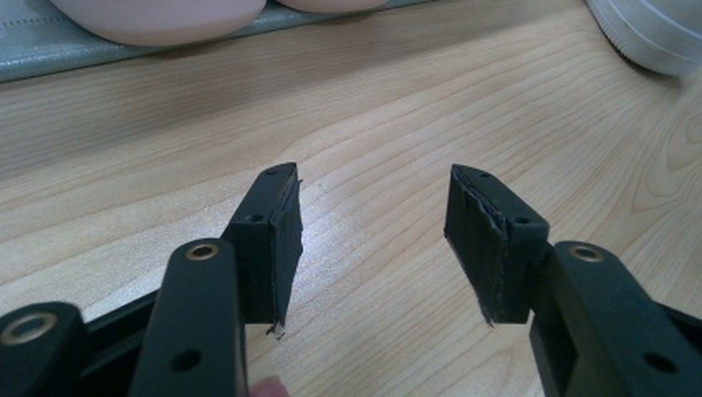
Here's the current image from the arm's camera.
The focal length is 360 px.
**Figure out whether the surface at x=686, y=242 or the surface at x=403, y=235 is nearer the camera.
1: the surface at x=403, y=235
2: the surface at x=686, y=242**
1

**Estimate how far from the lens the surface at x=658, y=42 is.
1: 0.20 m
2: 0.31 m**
2

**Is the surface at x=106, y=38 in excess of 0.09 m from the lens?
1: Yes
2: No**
1

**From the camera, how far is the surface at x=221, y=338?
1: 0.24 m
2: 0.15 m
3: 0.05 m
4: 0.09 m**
3

